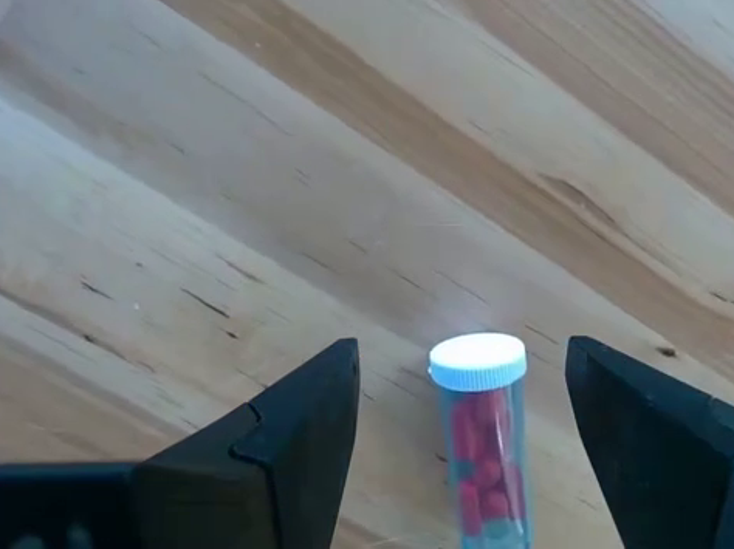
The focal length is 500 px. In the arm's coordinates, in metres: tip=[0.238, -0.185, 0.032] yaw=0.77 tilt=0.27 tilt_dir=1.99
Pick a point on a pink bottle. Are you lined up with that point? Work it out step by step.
Pink bottle: pixel (477, 441)
Where the gripper would land: (444, 315)
Error right in the picture ≈ 0.005 m
Error up in the picture ≈ -0.027 m
Picture right, in the arm's axes = (cos(yaw), sin(yaw)) = (cos(0.77), sin(0.77)) = (0.718, 0.696)
Picture up, in the arm's axes = (-sin(yaw), cos(yaw)) = (-0.696, 0.718)
Move = error right * picture right + error up * picture up = 0.005 * (0.718, 0.696) + (-0.027) * (-0.696, 0.718) = (0.022, -0.016) m
Goal = tip + move = (0.238, -0.185) + (0.022, -0.016) = (0.260, -0.201) m
Length of the move = sqrt(0.022^2 + (-0.016)^2) = 0.027 m
Lined up (within 0.02 m)? 0.027 >= 0.02, so no
